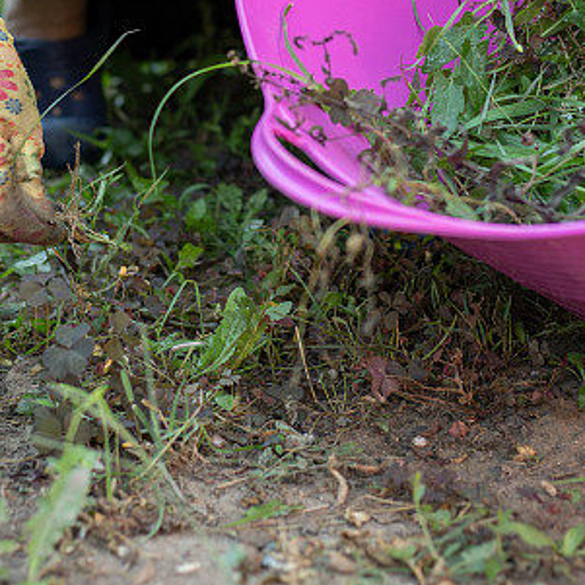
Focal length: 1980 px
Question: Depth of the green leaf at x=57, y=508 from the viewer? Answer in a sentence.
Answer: That's 99.1 centimetres.

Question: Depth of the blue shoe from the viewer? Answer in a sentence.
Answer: That's 152.8 centimetres.

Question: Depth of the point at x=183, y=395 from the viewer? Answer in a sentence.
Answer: That's 112.7 centimetres.

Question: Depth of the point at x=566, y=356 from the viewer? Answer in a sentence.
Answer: That's 117.3 centimetres.

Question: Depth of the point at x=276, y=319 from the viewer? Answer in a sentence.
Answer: That's 119.5 centimetres.

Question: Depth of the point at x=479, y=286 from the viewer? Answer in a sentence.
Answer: That's 121.5 centimetres.

